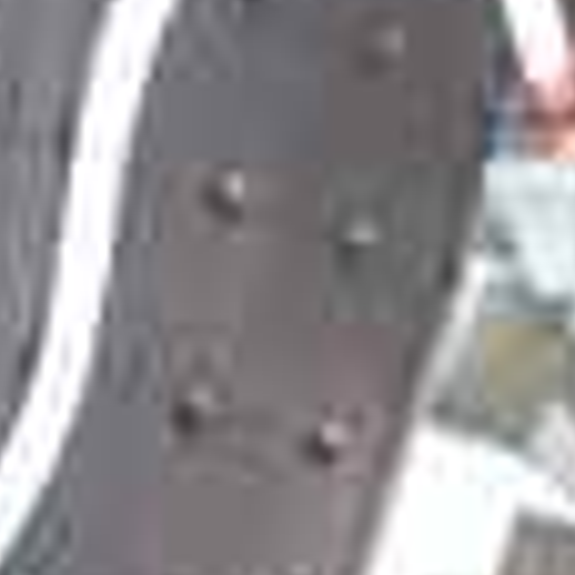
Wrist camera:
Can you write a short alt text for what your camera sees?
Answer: A blurry close-up of a dark surface dotted with small round bumps, with a curved white strip on the left and pale objects on the right.
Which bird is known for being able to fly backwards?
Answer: The hummingbird
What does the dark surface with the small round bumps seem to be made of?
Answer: It looks like it could be rubber or plastic, though the blur makes it hard to be certain.
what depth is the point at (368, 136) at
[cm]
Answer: ~17.1 cm
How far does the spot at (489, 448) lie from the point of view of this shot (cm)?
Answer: ~16.4 cm
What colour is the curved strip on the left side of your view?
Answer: The curved strip is white.
